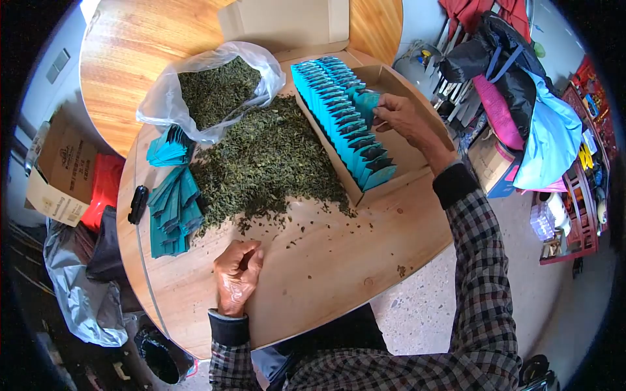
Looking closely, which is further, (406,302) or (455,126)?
(455,126)

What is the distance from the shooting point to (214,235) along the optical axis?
395 millimetres

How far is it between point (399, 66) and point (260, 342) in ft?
4.818

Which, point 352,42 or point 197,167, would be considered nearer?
point 197,167

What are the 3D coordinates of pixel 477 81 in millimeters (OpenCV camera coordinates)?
(723, -546, 544)

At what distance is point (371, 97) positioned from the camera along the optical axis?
34.5 cm

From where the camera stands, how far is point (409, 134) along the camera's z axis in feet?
1.067

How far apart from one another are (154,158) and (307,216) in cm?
41.7

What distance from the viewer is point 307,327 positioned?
34.1 centimetres

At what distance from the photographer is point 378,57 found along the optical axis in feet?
2.457

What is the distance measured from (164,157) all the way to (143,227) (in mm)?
205

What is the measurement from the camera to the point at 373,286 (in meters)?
0.366

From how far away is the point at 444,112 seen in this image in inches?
49.14

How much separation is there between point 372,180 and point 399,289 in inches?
38.30

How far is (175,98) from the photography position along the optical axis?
13.76 inches

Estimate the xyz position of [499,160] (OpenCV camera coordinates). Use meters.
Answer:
(0.893, -0.208, 0.652)

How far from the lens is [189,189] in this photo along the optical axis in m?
0.385

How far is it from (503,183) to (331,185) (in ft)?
3.279

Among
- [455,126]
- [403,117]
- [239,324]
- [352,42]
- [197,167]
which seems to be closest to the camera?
[239,324]

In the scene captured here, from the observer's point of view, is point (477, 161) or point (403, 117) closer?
point (403, 117)

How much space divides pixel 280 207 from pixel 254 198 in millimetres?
57

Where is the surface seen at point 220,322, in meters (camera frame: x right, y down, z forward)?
(-0.171, 0.214, 0.283)

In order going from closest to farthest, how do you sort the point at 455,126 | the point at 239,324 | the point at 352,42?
the point at 239,324, the point at 352,42, the point at 455,126
